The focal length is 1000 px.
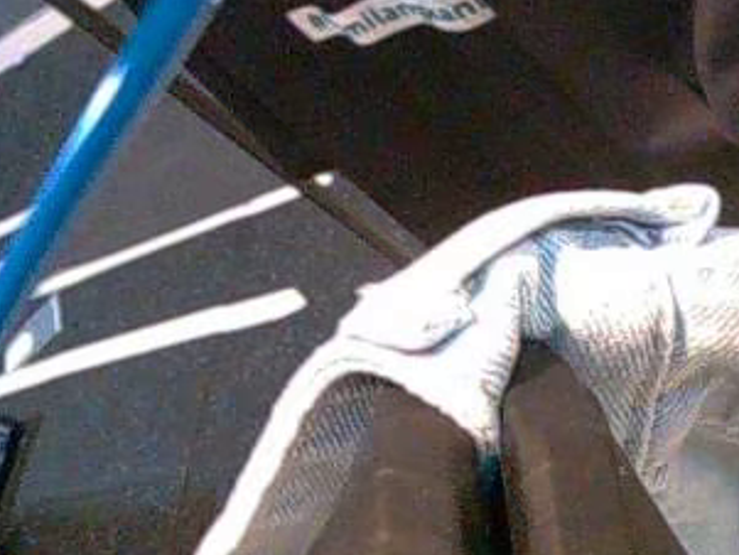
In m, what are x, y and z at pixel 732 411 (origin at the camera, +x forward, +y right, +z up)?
(0.110, 0.040, -0.015)

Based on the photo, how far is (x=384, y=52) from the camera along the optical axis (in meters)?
0.561

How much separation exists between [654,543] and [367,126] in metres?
0.573

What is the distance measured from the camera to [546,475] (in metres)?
0.073

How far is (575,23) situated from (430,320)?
40.6 cm

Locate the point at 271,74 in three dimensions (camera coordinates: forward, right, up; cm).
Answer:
(62.6, -6.2, 12.8)

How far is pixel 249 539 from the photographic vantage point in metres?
0.097

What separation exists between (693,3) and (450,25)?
0.132m

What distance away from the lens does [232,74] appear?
0.646 meters

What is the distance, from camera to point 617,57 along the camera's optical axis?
47.3 cm

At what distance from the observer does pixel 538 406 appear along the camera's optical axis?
8.0cm

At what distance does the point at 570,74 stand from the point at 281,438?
435mm

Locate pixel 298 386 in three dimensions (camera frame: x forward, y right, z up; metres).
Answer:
(0.094, -0.007, -0.010)

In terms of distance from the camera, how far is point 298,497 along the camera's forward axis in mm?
96

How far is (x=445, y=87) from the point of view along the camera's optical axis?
563mm

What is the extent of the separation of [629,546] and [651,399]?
3.7 cm

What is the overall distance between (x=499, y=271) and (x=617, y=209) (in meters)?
0.017

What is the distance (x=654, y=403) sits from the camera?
103 millimetres
